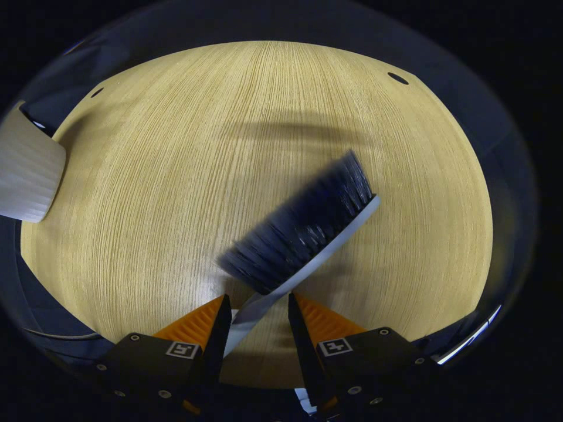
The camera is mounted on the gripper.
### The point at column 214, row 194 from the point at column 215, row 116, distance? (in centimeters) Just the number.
10.5

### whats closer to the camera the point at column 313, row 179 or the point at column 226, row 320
point at column 226, row 320

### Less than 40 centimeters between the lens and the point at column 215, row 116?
Yes.

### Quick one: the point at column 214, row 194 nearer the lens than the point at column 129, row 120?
Yes.

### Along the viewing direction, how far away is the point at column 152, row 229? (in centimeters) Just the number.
13.5

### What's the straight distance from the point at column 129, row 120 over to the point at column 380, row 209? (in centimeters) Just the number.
33.0

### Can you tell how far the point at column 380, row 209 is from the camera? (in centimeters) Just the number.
14.8

